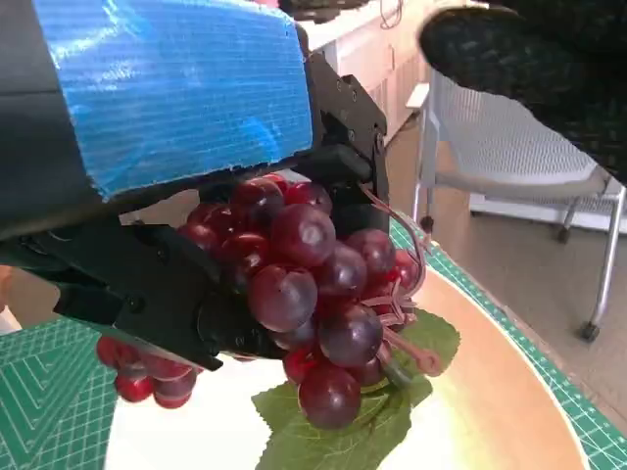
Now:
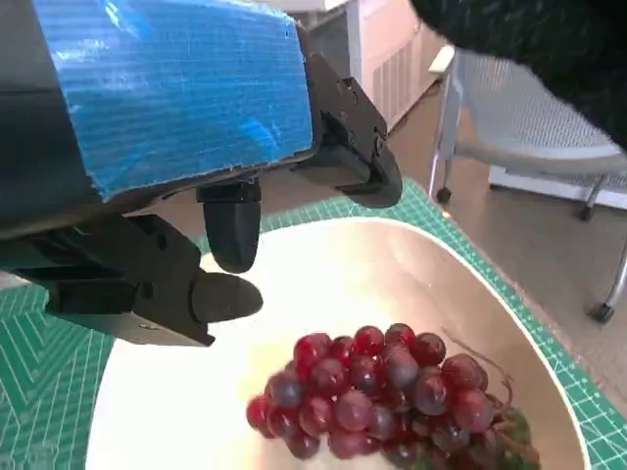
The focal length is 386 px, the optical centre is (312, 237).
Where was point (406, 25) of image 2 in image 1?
[381, 65]
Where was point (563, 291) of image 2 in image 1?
[550, 311]
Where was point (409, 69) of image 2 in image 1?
[386, 104]
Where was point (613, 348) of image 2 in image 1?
[603, 366]
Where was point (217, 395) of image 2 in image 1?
[225, 431]
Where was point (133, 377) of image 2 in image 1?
[144, 417]
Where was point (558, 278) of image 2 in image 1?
[544, 299]
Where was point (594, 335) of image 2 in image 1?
[583, 354]
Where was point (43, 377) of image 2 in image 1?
[44, 424]
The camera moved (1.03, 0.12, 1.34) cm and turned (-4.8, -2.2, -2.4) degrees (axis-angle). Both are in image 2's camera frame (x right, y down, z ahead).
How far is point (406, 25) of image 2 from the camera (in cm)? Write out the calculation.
Same point in image 1: (381, 65)
Lens distortion: small
Without the rotation = (381, 65) rotated by (4.8, 2.2, 2.4) degrees = (408, 27)
Shift in x = 408 - 406 = 2 px, too small to triangulate
Estimated depth ≈ 181.8 cm
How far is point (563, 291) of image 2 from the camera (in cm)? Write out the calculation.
Same point in image 1: (550, 311)
Lens distortion: small
Without the rotation = (550, 311) rotated by (4.8, 2.2, 2.4) degrees = (565, 290)
Shift in x = 565 - 563 = 2 px, too small to triangulate
Estimated depth ≈ 129.8 cm
